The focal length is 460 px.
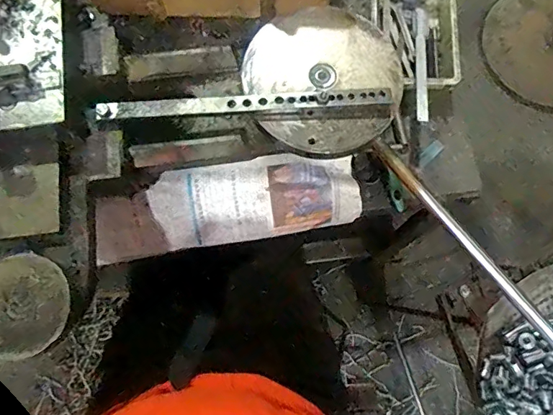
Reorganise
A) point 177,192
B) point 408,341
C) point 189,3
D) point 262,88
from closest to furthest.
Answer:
point 262,88 → point 177,192 → point 189,3 → point 408,341

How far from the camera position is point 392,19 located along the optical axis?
2.330ft

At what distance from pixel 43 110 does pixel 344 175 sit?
377 mm

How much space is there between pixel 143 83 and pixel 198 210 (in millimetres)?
176

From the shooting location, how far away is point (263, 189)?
625 millimetres

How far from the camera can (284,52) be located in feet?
1.821

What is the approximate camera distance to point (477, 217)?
1.512 metres

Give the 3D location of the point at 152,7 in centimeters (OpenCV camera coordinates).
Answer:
(-18.7, -30.3, 70.6)

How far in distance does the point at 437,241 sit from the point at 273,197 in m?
0.846

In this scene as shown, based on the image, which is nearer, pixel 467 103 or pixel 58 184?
pixel 58 184

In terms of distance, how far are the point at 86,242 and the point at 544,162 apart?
4.748ft

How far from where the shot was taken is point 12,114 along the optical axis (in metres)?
0.480

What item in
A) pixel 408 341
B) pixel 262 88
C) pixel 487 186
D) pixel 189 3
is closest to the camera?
pixel 262 88

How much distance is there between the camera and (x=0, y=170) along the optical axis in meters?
0.509

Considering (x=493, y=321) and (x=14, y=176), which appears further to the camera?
(x=493, y=321)

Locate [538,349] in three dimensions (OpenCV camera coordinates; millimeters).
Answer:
(360, 196, 622)

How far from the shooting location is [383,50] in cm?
56.0

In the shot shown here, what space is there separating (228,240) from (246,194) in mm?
81

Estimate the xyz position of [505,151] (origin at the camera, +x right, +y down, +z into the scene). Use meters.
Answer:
(0.750, -0.182, 1.481)

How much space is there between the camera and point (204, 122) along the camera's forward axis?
574mm

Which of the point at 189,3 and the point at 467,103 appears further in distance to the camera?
the point at 467,103

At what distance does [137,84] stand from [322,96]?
0.765ft

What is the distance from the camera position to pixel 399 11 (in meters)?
0.711
